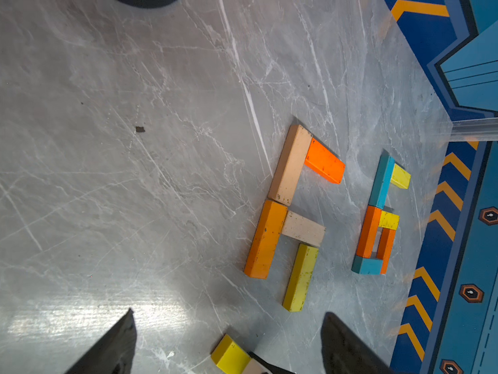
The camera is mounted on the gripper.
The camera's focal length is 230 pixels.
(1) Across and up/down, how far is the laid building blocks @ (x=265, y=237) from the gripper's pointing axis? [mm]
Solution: Right 41 millimetres / down 69 millimetres.
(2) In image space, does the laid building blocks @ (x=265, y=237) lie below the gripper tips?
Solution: No.
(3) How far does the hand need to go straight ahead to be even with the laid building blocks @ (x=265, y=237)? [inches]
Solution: Around 6.0 inches.
